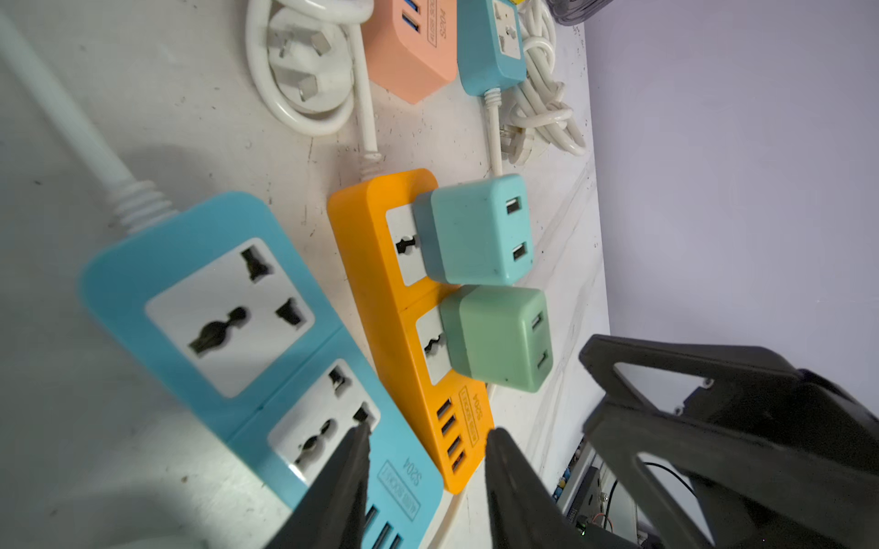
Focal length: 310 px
Suppose someone rolled the light-blue USB plug at (480,231) directly at the blue strip at (214,314). Would it head toward the left or right of the photo? Answer in JSON.

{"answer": "left"}

Answer true or false: the light-blue USB plug at (480,231) is to the right of the blue strip at (214,314). Answer in JSON.

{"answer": "true"}

